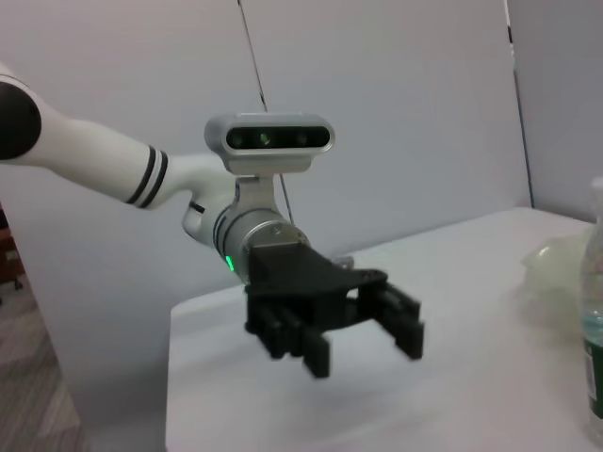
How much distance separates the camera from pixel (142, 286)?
Looks like 34.0 inches.
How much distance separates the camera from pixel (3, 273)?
Looks like 149.9 inches.
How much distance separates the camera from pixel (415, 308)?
Looks like 14.6 inches.
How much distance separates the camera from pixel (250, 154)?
Looks like 17.3 inches.
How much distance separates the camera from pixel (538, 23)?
Looks like 32.2 inches.
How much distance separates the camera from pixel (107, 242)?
Looks like 33.0 inches.
